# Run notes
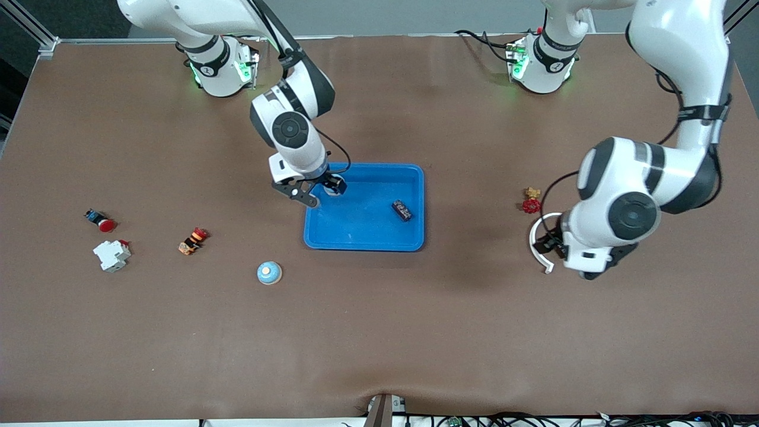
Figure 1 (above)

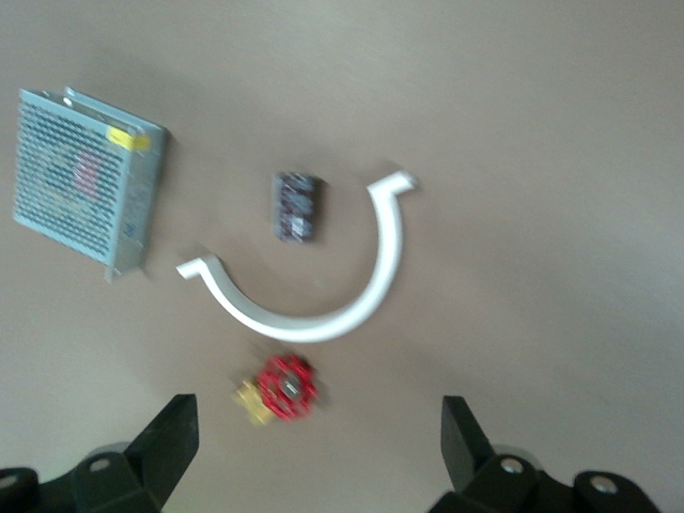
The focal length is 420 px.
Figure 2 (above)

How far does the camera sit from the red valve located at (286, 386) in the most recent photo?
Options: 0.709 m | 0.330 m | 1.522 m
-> 0.330 m
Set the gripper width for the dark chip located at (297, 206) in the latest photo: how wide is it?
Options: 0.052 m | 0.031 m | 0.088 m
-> 0.031 m
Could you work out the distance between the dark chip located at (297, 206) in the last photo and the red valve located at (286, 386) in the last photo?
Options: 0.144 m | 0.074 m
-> 0.144 m
